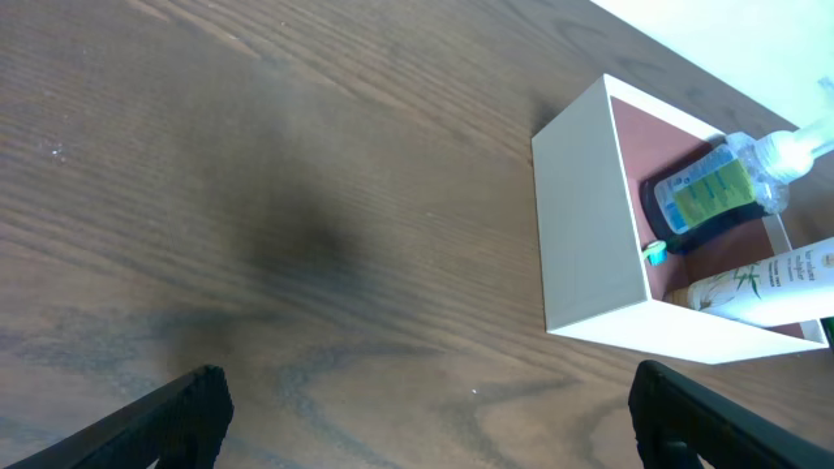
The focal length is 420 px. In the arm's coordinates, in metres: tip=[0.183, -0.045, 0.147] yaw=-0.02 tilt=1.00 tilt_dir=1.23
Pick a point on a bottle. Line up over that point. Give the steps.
Bottle: at (725, 190)
Going straight down, the gripper lands at: (285, 419)
Offset right in the image: about 0.323 m
Offset up in the image: about 0.186 m
Image right, in the arm's axes = (cos(yaw), sin(yaw)) = (cos(-0.02), sin(-0.02)) = (1.000, -0.020)
Image up, in the arm's axes = (-sin(yaw), cos(yaw)) = (0.020, 1.000)
Move = offset right * image right + offset up * image up = 0.323 * (1.000, -0.020) + 0.186 * (0.020, 1.000) = (0.327, 0.180) m
Goal = tip + move = (0.183, -0.045) + (0.327, 0.180) = (0.510, 0.135) m
Distance to move = sqrt(0.327^2 + 0.180^2) = 0.373 m
Lined up to begin with (within 0.02 m)? 0.373 >= 0.02, so no
